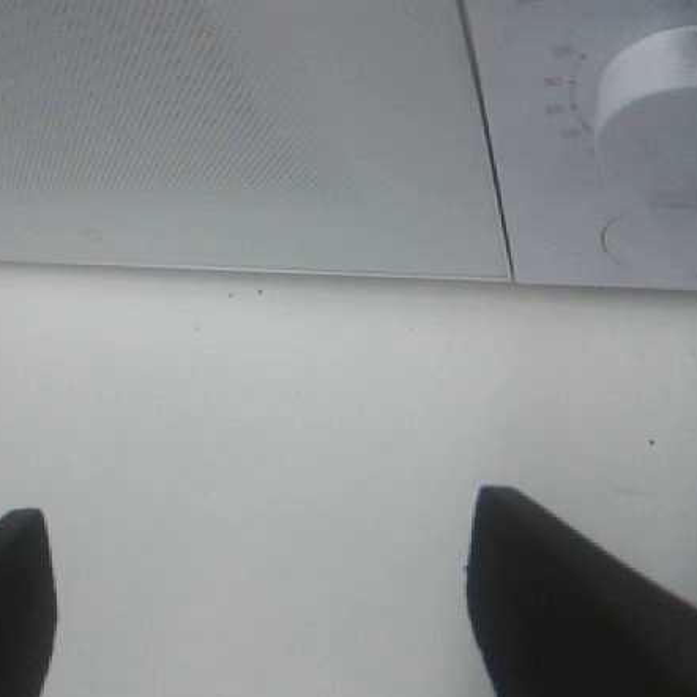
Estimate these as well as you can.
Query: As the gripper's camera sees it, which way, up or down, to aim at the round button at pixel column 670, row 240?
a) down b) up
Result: b)
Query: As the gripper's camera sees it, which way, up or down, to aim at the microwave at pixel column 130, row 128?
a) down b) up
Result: b)
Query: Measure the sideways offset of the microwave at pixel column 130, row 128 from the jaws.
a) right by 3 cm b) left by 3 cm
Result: b)
